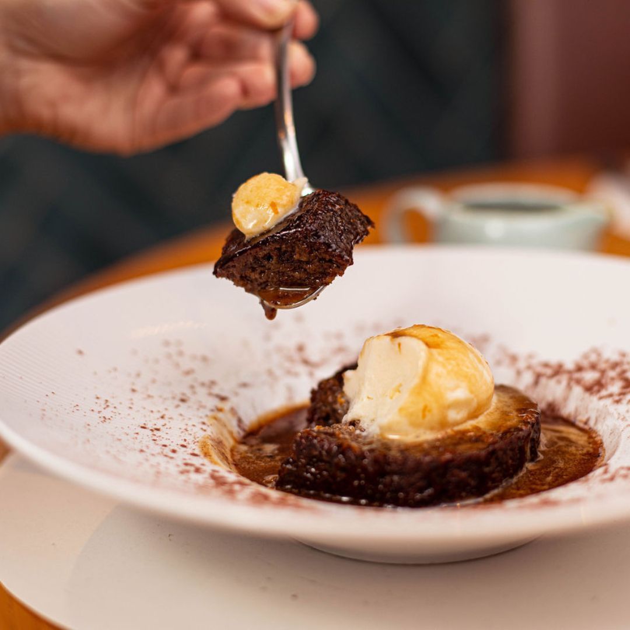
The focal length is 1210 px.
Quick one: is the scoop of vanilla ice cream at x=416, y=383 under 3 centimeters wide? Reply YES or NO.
NO
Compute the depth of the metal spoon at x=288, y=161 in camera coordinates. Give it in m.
Close to 0.431 meters.
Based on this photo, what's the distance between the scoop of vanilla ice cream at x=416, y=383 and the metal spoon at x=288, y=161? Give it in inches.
That's roughly 5.0 inches.
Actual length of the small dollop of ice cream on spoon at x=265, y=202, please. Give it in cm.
I'd put the small dollop of ice cream on spoon at x=265, y=202 at 2.5 centimeters.
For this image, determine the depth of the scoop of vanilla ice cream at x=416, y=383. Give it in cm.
Somewhere near 33.4 centimeters.
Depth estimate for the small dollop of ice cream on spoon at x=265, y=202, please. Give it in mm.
I'd say 358 millimeters.
